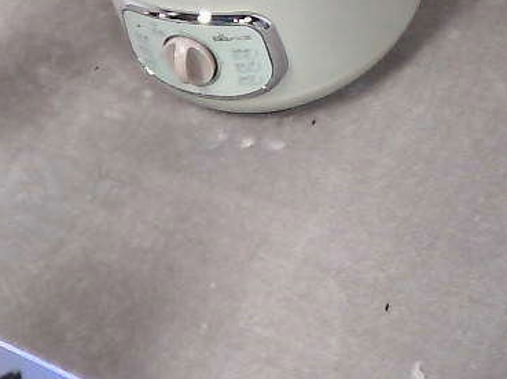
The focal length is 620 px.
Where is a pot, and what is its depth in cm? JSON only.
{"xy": [326, 22], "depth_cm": 40.2}
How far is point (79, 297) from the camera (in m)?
0.46
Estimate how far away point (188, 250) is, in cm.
46.0
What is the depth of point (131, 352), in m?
0.43
